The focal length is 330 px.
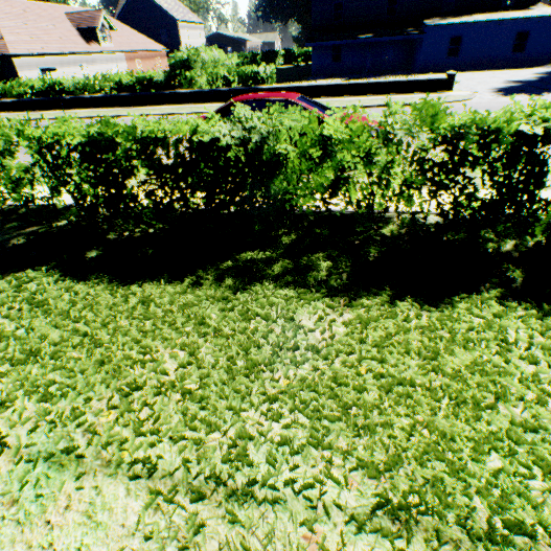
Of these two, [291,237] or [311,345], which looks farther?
[291,237]

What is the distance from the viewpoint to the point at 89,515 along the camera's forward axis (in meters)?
2.34

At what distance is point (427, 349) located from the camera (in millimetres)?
3271

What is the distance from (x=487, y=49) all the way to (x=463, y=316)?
34.6 m

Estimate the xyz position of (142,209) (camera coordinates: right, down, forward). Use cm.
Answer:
(-217, -108, 540)

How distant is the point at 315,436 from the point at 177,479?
1.06 m

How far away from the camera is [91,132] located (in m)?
5.06

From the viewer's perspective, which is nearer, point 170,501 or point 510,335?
point 170,501

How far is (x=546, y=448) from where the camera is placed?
8.14 feet

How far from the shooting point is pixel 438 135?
4.13m

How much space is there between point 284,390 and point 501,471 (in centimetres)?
164

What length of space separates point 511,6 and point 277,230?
39.2 metres

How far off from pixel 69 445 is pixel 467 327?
378 centimetres

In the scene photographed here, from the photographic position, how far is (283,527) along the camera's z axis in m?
2.22

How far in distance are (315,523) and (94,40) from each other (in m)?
44.2

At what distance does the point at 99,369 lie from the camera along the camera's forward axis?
11.0 feet

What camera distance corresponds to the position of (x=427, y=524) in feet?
7.19

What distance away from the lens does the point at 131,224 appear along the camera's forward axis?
5638mm

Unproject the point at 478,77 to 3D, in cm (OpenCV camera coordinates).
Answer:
(1412, -1381, 2280)

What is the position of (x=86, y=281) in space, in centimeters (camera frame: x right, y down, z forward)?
(-264, 8, 466)

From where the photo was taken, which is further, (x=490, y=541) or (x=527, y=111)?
(x=527, y=111)

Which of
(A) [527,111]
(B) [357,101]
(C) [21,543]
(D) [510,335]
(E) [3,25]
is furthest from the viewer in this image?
(E) [3,25]

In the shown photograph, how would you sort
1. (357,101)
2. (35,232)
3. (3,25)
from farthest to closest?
(3,25) → (357,101) → (35,232)
